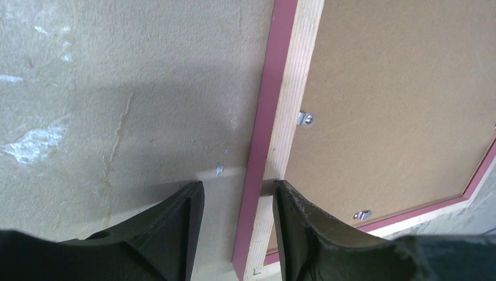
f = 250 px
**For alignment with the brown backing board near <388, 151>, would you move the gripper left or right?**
The answer is right.

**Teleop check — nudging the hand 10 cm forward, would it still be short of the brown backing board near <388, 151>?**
no

